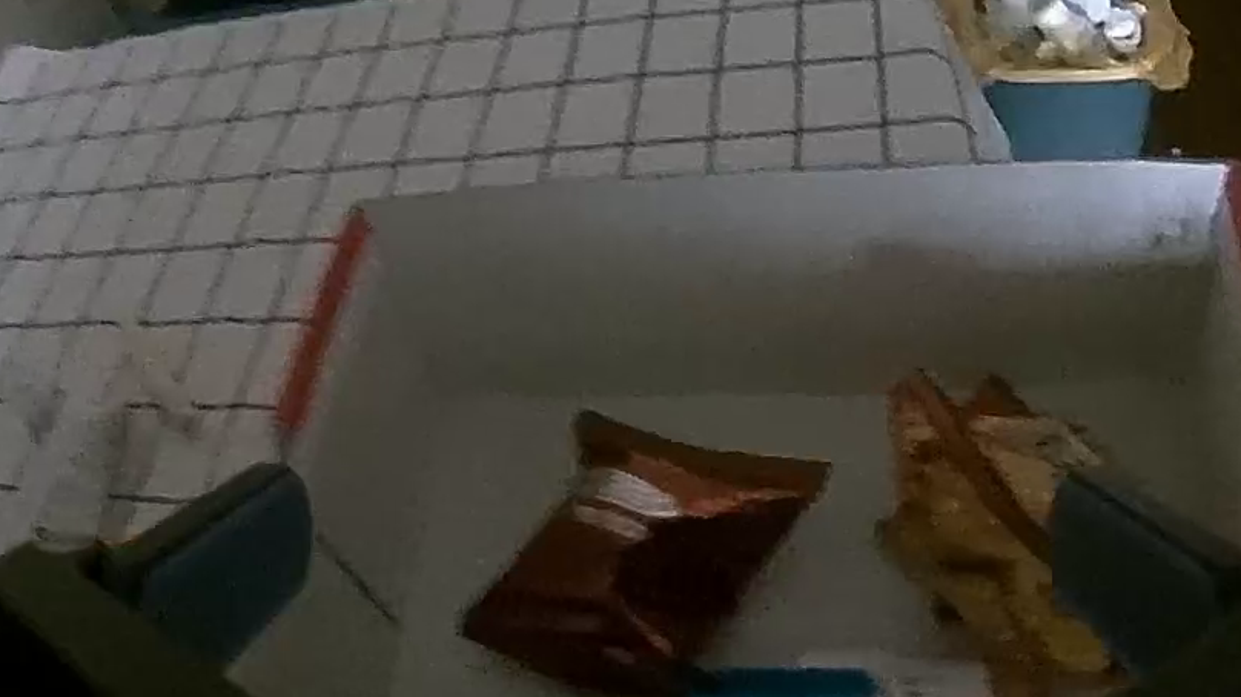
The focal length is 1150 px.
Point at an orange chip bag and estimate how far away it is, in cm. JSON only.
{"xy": [986, 484], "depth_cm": 27.5}
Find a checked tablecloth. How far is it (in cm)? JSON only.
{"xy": [400, 118], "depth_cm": 56.1}
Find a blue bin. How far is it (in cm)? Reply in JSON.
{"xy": [1069, 40], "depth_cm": 117.6}
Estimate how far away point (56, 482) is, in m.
0.392
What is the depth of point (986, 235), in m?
0.337
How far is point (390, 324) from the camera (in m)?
0.377
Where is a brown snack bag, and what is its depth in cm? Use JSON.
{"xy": [645, 547], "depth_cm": 31.6}
